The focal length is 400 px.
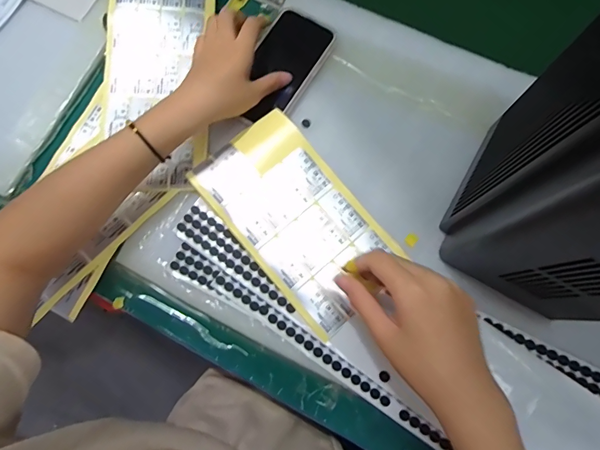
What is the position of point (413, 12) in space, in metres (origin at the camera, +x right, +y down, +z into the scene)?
(0.169, -0.318, 0.599)

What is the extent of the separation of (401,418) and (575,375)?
0.17 m

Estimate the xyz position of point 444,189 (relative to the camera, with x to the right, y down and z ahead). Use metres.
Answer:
(0.155, -0.038, 0.429)

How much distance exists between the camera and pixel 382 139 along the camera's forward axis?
444 millimetres

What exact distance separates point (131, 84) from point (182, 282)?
0.24 meters

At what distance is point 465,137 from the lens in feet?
1.43

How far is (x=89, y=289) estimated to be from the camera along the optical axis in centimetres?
41.4

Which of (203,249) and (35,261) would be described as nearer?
(35,261)

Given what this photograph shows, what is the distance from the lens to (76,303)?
0.41m

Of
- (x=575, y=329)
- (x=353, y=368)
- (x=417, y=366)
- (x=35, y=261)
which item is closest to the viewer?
(x=417, y=366)

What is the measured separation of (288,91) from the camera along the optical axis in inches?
17.49

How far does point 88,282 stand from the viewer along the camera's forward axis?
41.4cm

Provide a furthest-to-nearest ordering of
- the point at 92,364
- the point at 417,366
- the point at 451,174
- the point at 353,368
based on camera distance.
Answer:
the point at 92,364, the point at 451,174, the point at 353,368, the point at 417,366

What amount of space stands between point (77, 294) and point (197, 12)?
0.35 meters

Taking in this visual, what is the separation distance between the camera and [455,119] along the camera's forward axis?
1.455 feet

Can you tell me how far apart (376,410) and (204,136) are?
0.34 m

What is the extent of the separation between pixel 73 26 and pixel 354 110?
1.145 ft

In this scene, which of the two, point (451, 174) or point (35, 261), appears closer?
point (35, 261)

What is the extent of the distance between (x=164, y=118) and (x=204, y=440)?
0.999ft

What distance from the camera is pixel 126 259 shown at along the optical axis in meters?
0.42

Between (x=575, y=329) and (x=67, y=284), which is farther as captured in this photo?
(x=575, y=329)

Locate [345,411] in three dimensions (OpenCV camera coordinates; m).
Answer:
(0.044, 0.181, 0.388)

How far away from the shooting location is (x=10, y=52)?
0.47 m
